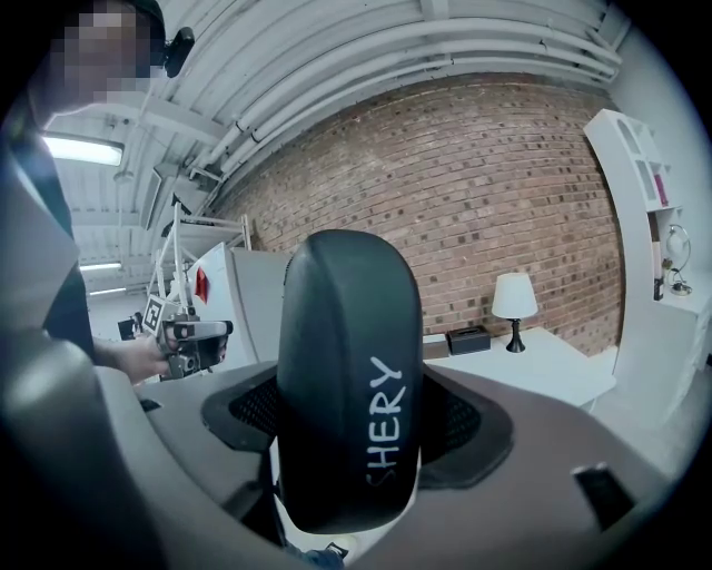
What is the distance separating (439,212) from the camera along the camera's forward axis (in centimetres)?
85.7

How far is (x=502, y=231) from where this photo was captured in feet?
2.430

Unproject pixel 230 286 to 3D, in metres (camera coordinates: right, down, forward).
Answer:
(-0.534, 0.023, 0.612)

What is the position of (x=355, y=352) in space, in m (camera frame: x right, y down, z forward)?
(-0.001, 0.027, 0.061)

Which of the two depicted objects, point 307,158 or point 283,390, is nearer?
point 283,390

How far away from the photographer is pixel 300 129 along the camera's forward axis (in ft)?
3.730

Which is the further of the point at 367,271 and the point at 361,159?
the point at 361,159

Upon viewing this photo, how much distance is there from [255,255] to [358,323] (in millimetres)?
905

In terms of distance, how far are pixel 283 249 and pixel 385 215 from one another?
32.89 inches

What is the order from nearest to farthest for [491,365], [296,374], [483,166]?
[296,374], [491,365], [483,166]

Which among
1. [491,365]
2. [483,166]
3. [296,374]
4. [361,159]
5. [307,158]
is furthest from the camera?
[307,158]

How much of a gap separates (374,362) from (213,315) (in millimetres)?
959

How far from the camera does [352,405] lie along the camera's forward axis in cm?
5.6

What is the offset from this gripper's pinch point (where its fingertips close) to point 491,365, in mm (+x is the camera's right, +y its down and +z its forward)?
(605, 324, 479)

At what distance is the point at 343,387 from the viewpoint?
0.058 m

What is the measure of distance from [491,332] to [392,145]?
1307 mm

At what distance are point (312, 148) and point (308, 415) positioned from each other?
157.5 cm

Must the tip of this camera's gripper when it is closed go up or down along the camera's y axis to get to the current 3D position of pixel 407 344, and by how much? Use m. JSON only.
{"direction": "up", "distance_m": 0.025}

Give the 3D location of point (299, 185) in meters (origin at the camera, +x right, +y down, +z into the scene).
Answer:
(-0.450, -0.753, 1.174)

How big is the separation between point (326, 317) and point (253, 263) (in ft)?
2.862

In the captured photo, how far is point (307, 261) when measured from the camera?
76 mm

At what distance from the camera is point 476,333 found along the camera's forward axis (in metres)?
0.742

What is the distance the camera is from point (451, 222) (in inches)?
33.12

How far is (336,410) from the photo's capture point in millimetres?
57

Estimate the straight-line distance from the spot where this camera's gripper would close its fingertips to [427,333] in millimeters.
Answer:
970

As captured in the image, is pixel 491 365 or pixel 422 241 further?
pixel 422 241

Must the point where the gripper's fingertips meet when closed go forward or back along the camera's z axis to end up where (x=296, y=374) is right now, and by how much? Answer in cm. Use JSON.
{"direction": "back", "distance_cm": 4.1}
